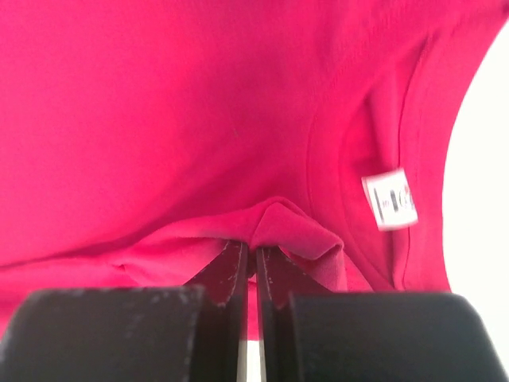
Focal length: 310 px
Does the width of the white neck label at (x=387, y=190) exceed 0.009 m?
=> Yes.
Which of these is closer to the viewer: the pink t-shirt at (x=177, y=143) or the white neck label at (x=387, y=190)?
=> The white neck label.
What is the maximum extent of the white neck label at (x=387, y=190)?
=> Approx. 2.8 cm.
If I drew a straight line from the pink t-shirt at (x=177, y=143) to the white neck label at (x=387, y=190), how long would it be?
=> Approx. 11.6 cm.
